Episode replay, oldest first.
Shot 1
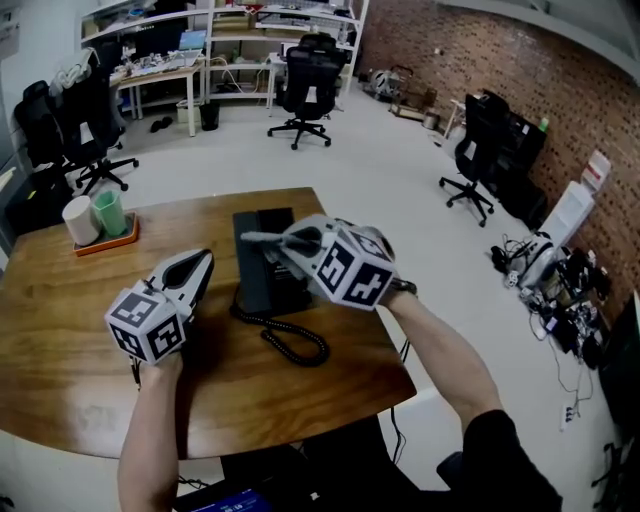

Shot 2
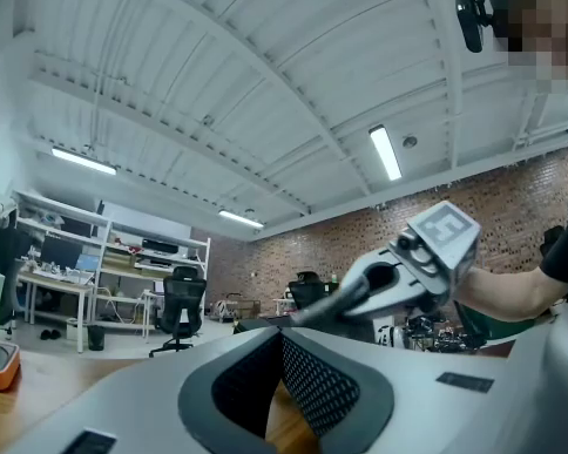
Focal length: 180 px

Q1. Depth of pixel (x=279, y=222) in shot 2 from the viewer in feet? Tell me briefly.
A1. About 16.4 ft from the camera.

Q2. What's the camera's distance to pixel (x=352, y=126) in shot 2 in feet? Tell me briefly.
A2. About 7.1 ft from the camera.

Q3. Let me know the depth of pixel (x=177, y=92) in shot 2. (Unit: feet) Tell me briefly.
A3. 5.2 ft, roughly.

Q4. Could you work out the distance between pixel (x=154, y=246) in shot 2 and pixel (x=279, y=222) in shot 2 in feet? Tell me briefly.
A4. Looks like 10.6 ft.

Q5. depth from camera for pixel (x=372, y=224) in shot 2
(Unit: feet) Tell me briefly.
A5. 10.8 ft, roughly.

